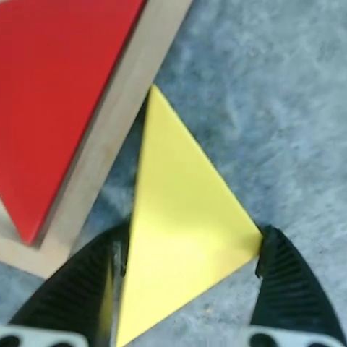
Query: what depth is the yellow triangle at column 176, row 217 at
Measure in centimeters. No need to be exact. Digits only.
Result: 11
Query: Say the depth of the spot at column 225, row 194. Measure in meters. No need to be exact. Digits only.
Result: 0.10
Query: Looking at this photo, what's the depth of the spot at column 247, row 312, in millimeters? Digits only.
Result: 130
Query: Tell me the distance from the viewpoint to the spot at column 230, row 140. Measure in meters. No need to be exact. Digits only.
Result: 0.10
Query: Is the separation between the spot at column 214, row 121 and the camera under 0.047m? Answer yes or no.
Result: no
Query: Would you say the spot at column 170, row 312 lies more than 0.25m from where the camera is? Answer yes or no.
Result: no
